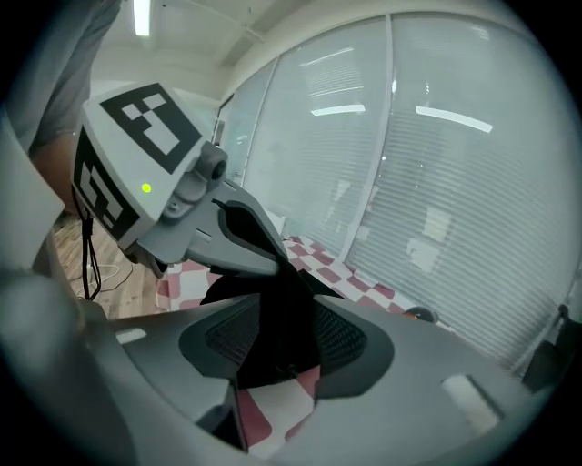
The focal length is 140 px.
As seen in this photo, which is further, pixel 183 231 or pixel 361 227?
pixel 361 227

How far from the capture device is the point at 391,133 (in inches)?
15.93

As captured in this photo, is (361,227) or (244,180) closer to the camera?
(361,227)

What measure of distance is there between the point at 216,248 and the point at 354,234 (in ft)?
1.825

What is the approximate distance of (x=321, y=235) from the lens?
0.674 meters

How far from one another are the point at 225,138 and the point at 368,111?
1.940m

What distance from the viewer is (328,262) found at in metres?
0.546

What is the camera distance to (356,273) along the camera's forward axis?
497 millimetres

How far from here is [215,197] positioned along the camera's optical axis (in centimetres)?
11.1

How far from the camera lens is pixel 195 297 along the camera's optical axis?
0.236 metres

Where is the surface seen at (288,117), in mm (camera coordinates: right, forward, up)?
(-8, 784, 757)

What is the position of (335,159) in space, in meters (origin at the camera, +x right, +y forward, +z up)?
(0.213, 0.593, 0.330)

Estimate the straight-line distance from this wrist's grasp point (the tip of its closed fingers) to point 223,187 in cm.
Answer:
11.1

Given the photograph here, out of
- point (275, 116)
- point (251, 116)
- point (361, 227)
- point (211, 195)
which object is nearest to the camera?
point (211, 195)

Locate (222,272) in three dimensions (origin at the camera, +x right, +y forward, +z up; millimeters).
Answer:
(-58, 109, -37)

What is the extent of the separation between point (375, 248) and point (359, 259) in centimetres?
8.4

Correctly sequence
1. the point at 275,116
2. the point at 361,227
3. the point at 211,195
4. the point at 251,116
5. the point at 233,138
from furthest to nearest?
the point at 233,138 > the point at 251,116 > the point at 275,116 > the point at 361,227 > the point at 211,195

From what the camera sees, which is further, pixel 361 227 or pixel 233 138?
pixel 233 138

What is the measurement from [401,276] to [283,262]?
533mm

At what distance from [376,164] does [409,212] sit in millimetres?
222

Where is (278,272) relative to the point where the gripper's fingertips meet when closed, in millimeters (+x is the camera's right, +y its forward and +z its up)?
(-4, 27, 10)

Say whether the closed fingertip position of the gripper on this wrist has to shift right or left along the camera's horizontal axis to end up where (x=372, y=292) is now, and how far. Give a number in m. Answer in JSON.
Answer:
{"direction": "right", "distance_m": 0.290}

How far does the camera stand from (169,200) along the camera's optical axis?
0.063 m

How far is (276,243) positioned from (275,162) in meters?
0.891

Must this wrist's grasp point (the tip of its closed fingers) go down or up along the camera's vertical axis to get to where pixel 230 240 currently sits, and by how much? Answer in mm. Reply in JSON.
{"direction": "up", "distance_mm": 44}

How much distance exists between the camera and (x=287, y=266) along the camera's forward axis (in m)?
0.137

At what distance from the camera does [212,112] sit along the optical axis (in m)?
2.129
